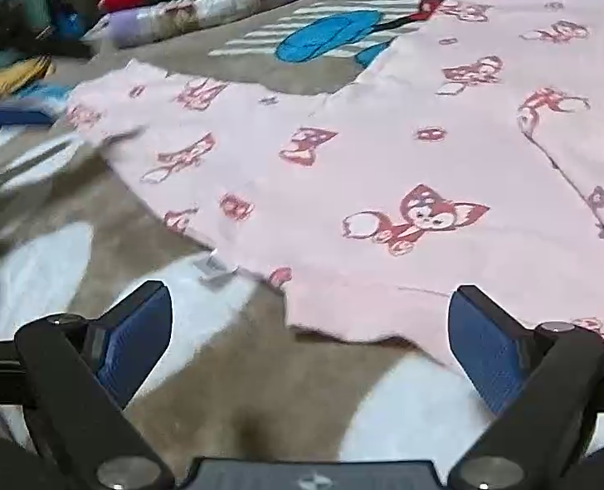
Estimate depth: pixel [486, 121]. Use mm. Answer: 282 millimetres
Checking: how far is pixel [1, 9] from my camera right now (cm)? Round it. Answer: 28 centimetres
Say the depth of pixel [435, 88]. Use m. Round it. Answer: 0.33 metres
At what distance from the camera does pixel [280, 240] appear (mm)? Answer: 251 millimetres
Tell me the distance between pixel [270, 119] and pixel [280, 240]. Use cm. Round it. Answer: 12 centimetres
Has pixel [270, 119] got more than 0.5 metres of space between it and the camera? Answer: no
